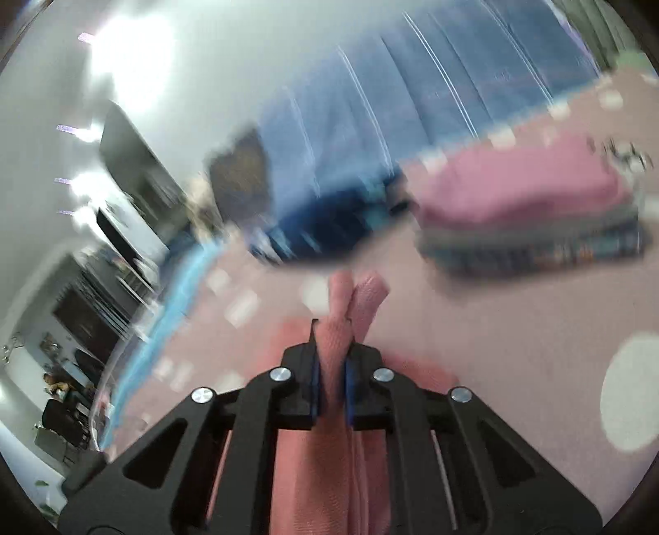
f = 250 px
Operator: What's the depth of the spot at pixel (x=261, y=177) in this frame in cm?
Robot: approximately 116.2 cm
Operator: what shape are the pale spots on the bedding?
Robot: they're round, like polka dots.
Operator: What's the depth to the spot at pixel (x=258, y=473) in cm?
Robot: approximately 4.0 cm
Operator: What's the camera's distance to the pink garment located at (x=342, y=301) in cm?
Robot: approximately 12.8 cm
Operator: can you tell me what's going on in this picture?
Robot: a black gripper is pinching a piece of salmon-pink fabric over a spotted bed, with a stack of folded cloth and other fabrics nearby and a room in the background.
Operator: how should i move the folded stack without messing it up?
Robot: support it from underneath, keep it level
Operator: which of the spot at pixel (x=125, y=200) and the spot at pixel (x=254, y=396) does the camera see from farther away
Robot: the spot at pixel (x=125, y=200)
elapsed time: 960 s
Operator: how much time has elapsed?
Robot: 960 seconds
